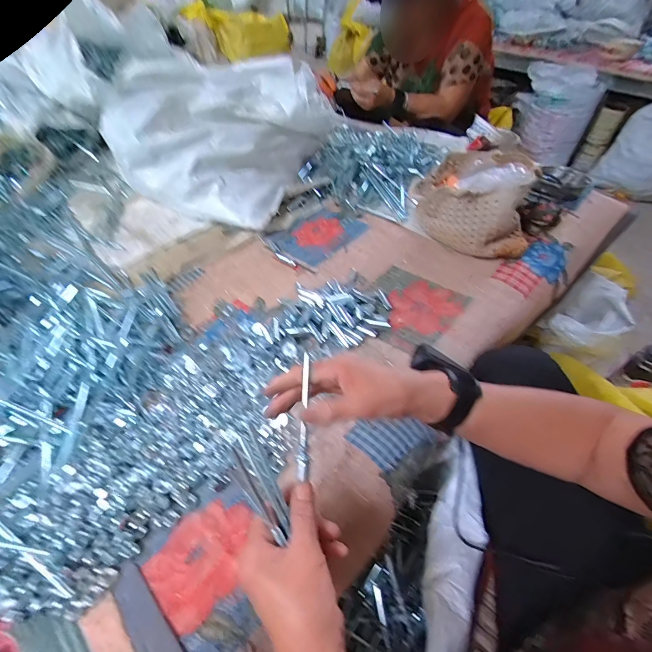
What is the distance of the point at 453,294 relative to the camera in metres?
0.58

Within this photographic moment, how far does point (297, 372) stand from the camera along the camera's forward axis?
13.90 inches

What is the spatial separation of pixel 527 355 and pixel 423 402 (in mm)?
228

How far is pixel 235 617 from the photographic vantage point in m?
0.30

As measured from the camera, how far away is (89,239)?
27.33 inches

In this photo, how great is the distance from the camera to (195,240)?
0.70 meters

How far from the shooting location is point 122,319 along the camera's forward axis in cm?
52.2

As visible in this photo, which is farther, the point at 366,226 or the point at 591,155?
the point at 591,155

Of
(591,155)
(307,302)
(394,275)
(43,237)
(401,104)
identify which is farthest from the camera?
(591,155)

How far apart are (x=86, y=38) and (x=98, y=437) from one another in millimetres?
984

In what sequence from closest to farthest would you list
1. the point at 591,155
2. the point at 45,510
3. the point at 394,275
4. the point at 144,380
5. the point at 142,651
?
the point at 142,651, the point at 45,510, the point at 144,380, the point at 394,275, the point at 591,155

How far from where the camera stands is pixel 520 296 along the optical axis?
1.931ft

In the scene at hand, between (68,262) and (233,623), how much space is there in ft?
2.08

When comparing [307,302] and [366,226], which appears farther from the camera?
[366,226]

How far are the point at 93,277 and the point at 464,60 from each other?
1199mm

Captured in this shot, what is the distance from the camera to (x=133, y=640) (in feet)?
0.95

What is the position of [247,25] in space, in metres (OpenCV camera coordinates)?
(-0.379, -1.458, 1.708)

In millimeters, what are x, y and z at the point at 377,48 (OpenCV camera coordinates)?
(174, -934, 1182)

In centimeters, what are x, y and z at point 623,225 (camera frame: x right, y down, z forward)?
(68.6, -23.1, 81.1)

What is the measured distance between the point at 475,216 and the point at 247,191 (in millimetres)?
435

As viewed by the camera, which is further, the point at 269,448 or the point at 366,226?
the point at 366,226

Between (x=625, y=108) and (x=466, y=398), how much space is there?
266.3 centimetres

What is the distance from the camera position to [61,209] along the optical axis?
757 mm
